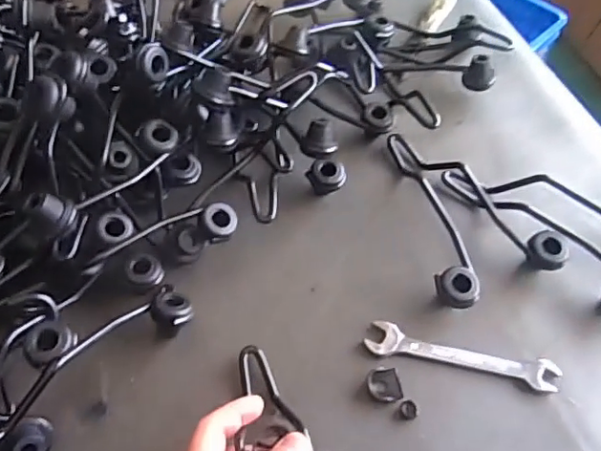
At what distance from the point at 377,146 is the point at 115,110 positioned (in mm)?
262

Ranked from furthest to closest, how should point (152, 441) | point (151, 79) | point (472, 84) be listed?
point (472, 84) > point (151, 79) > point (152, 441)

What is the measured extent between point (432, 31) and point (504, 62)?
10.8cm

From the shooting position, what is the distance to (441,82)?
634 millimetres

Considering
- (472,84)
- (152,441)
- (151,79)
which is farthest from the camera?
(472,84)

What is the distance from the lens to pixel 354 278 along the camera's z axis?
49.7cm

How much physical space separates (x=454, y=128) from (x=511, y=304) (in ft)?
0.69

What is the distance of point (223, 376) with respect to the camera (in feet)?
1.45

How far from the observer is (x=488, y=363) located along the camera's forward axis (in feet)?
1.48

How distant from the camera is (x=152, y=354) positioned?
446mm

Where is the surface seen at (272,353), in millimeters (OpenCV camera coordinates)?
(-22, 102, 457)

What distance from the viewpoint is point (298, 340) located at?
1.524 feet

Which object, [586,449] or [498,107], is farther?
[498,107]

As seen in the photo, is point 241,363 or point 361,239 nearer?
point 241,363

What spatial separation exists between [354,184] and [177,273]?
193 millimetres

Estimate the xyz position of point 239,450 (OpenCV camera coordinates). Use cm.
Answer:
(-4.0, 14.8, 37.5)

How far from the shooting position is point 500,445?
1.377 feet

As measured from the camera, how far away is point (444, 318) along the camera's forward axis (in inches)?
18.72

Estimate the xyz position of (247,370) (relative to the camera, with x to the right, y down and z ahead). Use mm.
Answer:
(-41, 112, 440)

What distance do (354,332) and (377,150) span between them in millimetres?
208

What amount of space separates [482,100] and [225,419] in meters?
0.43

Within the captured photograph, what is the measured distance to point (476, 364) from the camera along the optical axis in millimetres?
451
